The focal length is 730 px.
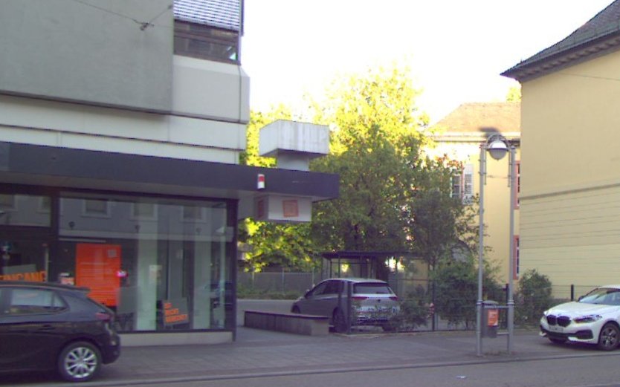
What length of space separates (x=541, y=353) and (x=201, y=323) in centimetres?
836

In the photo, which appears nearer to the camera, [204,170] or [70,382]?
[70,382]

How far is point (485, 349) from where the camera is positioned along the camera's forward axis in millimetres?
14825

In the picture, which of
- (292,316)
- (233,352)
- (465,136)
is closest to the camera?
(233,352)

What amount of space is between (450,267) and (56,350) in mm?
11368

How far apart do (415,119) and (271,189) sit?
2411cm

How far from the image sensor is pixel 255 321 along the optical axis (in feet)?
70.9

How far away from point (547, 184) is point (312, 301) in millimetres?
10118

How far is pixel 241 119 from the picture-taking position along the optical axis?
56.9 feet

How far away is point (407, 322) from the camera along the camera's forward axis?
754 inches

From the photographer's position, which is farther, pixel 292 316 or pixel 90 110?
pixel 292 316

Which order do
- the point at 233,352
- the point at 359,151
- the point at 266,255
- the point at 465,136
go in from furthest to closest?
the point at 266,255 > the point at 465,136 > the point at 359,151 > the point at 233,352

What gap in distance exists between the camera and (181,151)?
16.7 m

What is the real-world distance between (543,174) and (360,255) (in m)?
15.2

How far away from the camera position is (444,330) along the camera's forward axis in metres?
18.4

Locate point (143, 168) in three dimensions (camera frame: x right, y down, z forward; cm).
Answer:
(-310, -42, 1439)

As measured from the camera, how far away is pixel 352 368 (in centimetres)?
1220

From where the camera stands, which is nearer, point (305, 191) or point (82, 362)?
point (82, 362)

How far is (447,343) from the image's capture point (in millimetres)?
15716

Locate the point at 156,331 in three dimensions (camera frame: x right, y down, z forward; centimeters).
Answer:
(-331, 290, 1614)

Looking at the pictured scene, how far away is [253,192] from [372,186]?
17929 millimetres

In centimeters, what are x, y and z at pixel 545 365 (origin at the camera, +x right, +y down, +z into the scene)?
(420, 294, 1250)

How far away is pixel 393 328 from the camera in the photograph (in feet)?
60.5
